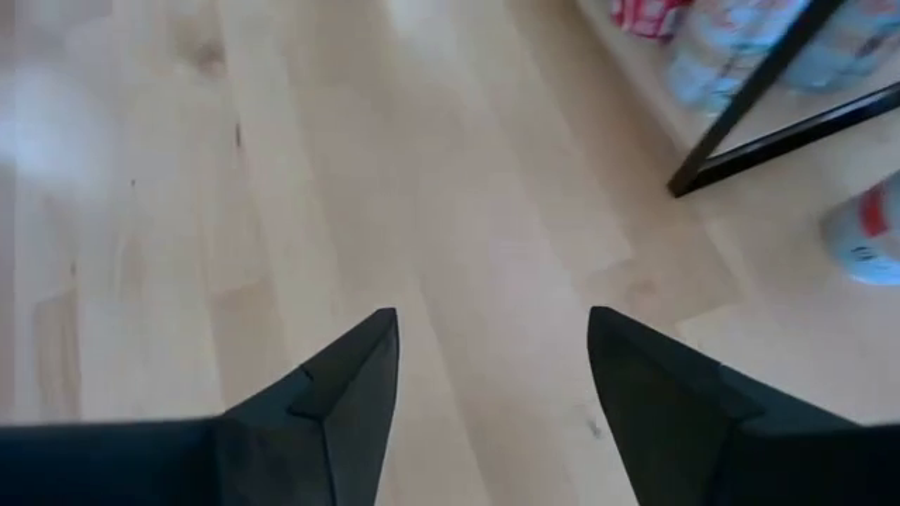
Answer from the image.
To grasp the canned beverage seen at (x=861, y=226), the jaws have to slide right.
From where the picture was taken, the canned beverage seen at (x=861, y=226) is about 0.255 meters away.
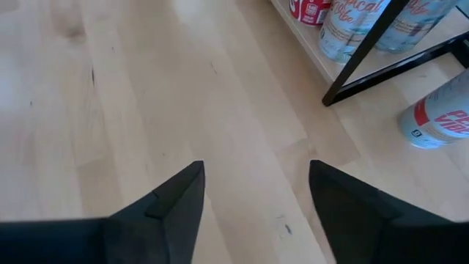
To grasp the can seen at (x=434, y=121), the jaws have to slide right.
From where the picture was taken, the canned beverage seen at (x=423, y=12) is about 0.227 meters away.
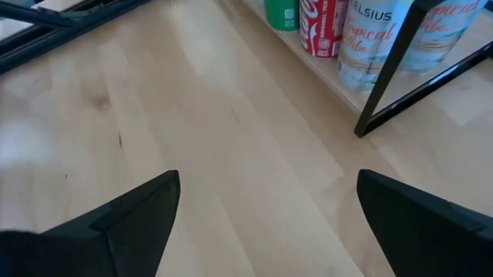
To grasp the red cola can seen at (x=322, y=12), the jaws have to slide right.
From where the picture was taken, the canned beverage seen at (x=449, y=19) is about 0.215 meters away.
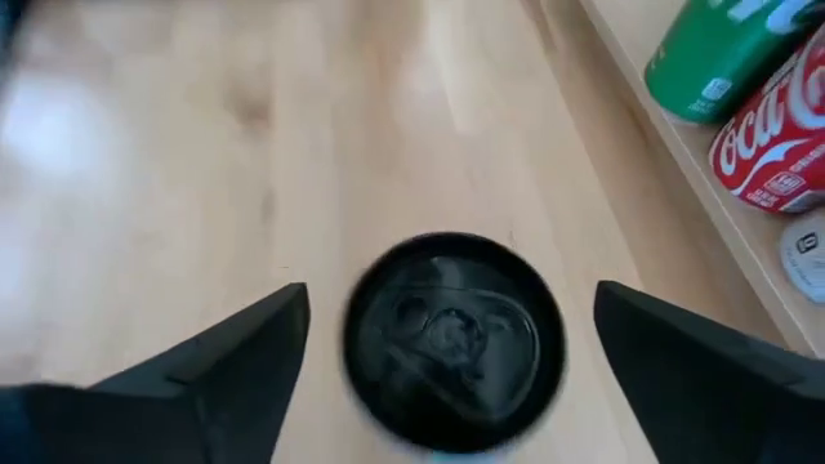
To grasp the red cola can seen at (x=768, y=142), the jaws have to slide right.
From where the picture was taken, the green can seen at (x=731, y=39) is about 0.215 meters away.
